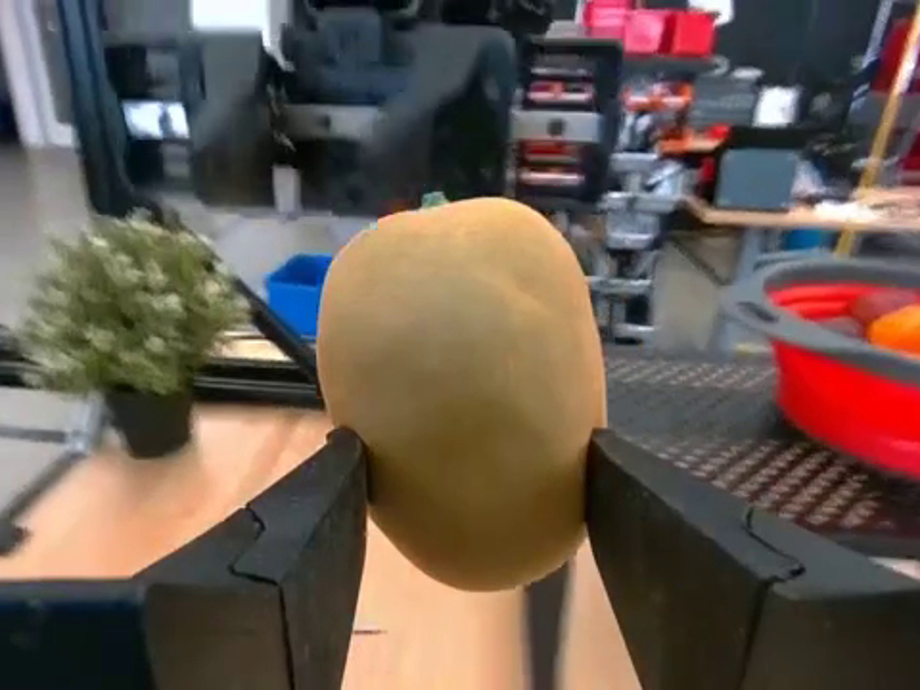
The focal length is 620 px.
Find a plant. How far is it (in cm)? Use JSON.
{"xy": [137, 305], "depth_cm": 48.2}
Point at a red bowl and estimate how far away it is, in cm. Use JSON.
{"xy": [917, 414], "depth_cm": 29.9}
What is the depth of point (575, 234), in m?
2.21
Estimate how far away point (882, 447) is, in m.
0.32
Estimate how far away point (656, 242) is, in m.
2.13
